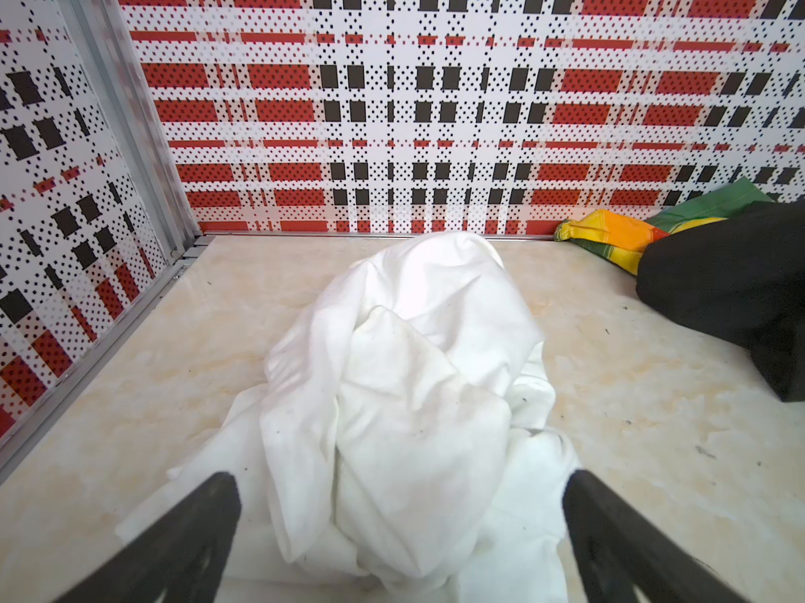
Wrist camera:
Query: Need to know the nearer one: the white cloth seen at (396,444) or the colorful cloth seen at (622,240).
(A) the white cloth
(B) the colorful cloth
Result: A
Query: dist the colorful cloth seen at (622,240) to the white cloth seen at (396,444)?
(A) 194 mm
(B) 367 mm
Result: B
